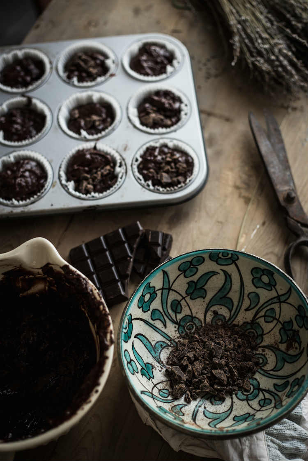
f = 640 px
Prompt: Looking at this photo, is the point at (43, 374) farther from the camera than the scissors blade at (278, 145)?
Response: No

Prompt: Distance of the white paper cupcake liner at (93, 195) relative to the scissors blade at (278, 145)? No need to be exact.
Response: Approximately 207 millimetres

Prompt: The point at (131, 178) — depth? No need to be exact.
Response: Approximately 675 millimetres

